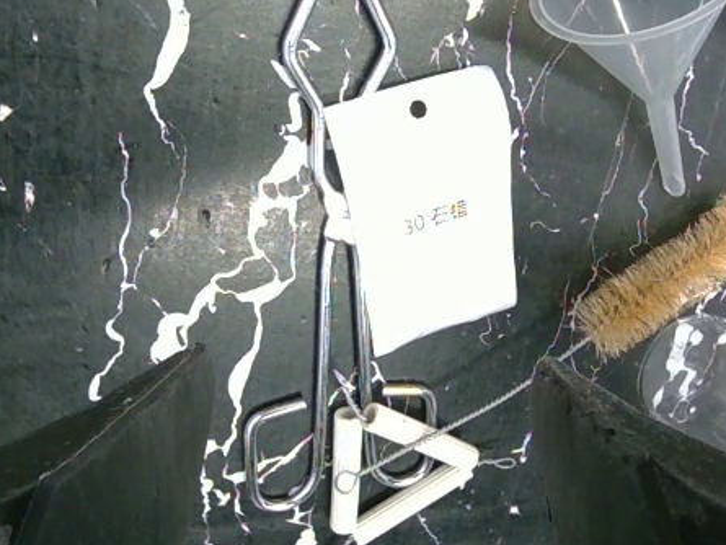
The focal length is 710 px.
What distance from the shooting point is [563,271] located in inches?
10.85

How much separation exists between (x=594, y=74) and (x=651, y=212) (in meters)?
0.065

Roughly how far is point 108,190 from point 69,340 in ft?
0.168

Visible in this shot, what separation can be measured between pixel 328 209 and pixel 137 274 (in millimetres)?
64

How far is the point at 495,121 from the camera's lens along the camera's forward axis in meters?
0.232

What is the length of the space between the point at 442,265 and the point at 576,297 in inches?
2.63

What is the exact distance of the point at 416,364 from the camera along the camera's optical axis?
0.271 m

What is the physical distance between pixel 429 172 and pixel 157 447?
0.143 m

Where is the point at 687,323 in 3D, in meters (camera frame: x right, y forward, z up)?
(0.143, 0.307, -0.023)

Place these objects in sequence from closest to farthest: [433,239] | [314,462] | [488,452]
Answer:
[433,239], [314,462], [488,452]

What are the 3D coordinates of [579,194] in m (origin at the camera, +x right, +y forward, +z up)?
(0.082, 0.264, 0.029)

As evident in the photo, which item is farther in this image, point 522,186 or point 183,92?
point 522,186

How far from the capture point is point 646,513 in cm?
8.5

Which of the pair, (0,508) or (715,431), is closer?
(0,508)

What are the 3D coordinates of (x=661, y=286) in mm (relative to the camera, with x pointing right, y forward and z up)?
(115, 269, -5)

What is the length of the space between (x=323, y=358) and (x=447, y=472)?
0.077 metres

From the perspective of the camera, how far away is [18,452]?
93 mm

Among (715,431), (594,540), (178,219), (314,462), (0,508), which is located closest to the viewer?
(0,508)

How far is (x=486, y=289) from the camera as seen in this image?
26.4 cm

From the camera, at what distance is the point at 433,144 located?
8.97 inches

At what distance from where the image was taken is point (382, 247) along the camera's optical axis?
0.241 metres

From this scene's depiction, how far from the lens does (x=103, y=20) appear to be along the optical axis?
194 millimetres

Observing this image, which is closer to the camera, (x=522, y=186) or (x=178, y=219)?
(x=178, y=219)
